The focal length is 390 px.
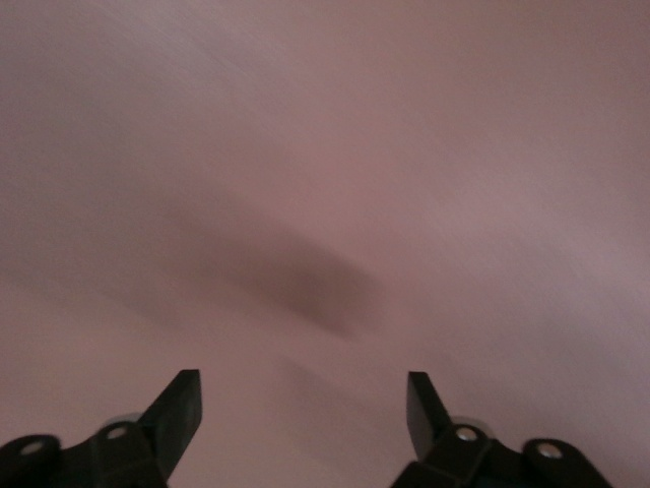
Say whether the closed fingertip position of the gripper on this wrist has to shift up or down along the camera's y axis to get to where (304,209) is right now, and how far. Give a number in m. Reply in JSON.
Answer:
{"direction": "up", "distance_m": 0.081}

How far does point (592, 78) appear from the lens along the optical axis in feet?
0.572

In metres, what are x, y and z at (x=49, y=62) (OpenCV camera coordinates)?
(-0.128, -0.086, 0.180)

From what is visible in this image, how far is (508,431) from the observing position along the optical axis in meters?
0.212

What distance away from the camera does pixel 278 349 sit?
0.206 m

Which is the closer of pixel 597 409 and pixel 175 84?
pixel 175 84

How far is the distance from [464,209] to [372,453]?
0.464ft

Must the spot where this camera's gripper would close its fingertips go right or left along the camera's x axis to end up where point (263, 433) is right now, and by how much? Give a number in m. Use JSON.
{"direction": "left", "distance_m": 0.025}

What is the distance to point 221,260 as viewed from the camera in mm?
197

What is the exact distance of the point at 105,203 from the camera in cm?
19.3

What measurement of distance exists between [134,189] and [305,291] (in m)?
0.097

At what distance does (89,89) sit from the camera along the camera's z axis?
18.2cm

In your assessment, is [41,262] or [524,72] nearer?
[524,72]

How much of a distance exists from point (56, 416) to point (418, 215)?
0.740 ft

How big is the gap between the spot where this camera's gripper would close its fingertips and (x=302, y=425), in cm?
6.1

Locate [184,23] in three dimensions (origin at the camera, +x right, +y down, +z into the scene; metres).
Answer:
(-0.064, -0.100, 0.175)

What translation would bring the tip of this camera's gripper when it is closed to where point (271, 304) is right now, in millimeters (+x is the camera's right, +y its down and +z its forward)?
(-18, -34, 36)

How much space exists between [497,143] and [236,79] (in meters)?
0.124

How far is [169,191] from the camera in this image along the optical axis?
19.0cm

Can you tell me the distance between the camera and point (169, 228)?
19.4 centimetres

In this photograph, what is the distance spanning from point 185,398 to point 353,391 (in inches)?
3.91

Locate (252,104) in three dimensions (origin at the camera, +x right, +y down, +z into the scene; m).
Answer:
(-0.035, -0.066, 0.181)

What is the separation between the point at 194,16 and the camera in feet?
0.571

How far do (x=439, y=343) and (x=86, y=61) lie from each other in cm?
21.7

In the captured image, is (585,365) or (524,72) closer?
(524,72)
